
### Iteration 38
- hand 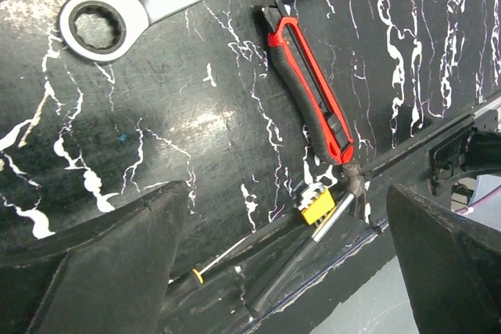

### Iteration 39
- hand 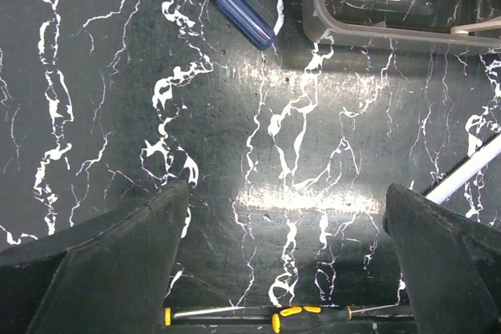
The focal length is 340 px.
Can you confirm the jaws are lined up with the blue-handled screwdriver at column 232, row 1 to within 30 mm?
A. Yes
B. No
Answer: B
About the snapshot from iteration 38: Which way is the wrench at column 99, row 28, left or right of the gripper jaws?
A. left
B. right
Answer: A
